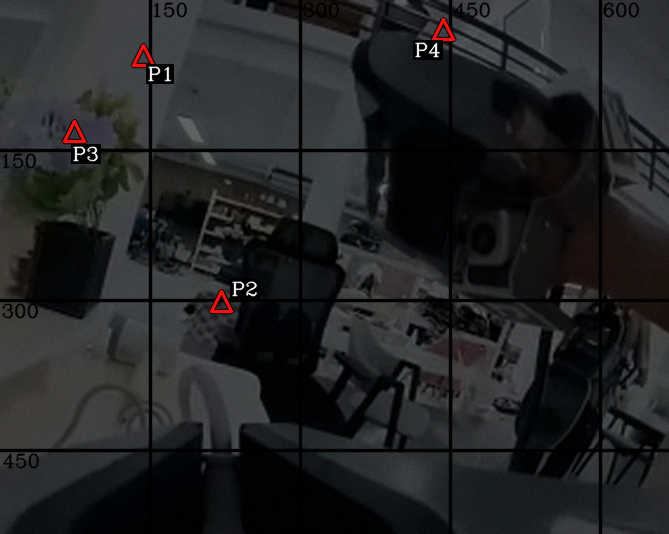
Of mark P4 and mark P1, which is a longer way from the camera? mark P4
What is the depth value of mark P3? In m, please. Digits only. 0.283
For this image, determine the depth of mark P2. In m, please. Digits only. 3.081
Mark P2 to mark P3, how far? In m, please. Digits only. 2.932
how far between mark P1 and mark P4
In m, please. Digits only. 3.943
